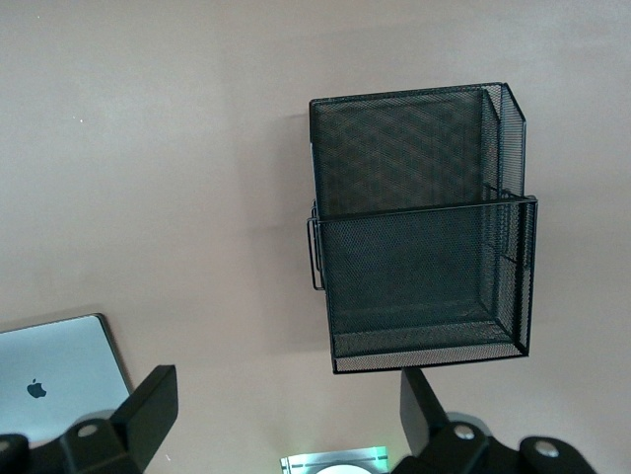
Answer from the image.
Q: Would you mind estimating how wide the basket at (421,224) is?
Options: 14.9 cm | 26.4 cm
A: 26.4 cm
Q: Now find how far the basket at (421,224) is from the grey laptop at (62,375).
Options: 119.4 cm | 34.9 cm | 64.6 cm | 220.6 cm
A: 64.6 cm
